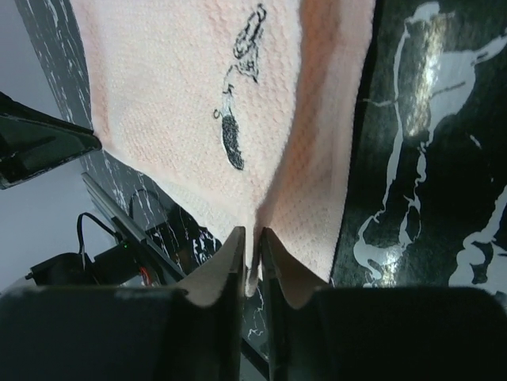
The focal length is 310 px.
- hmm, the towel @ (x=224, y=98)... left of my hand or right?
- Left
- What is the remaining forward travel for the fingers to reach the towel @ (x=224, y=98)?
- ~54 mm
